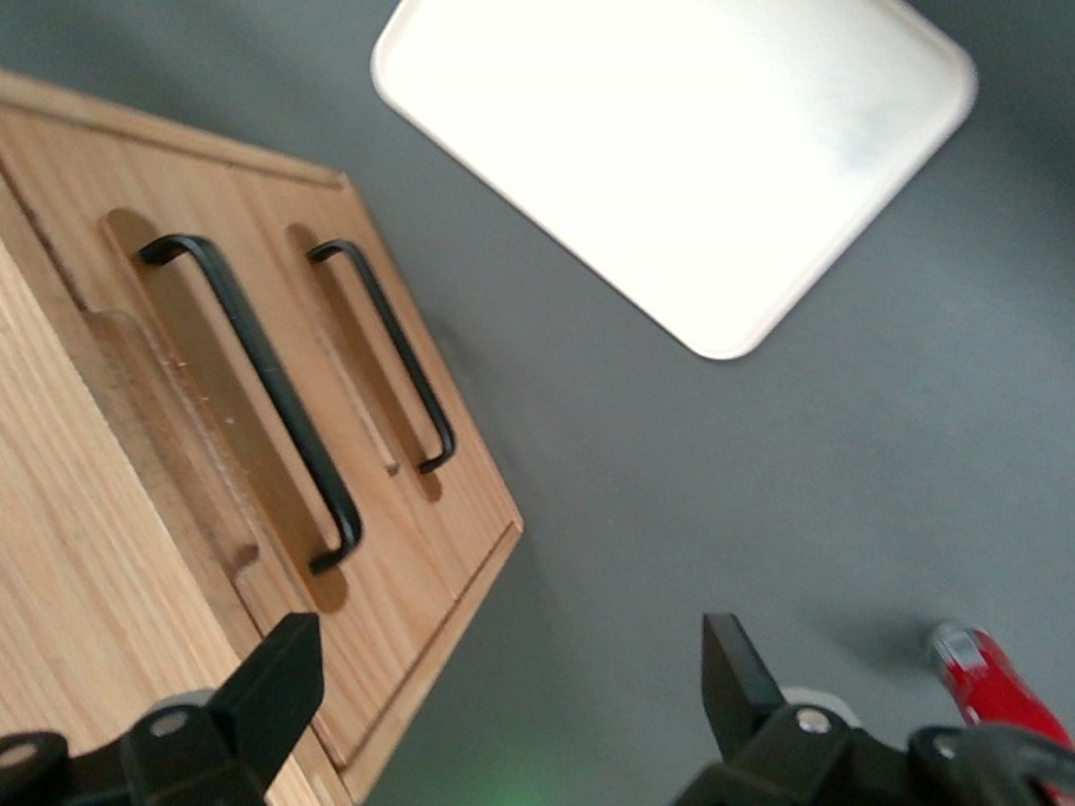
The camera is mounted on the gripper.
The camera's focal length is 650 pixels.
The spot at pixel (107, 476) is 33.8 cm above the table.
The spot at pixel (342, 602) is 26.6 cm above the table.
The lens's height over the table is 53.2 cm.
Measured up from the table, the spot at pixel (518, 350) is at 0.0 cm.
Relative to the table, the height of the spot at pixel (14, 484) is 33.7 cm.
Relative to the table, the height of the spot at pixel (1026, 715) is 10.4 cm.
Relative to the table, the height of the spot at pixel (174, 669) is 33.7 cm.
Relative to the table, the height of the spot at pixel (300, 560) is 28.4 cm.
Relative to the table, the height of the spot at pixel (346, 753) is 31.2 cm.
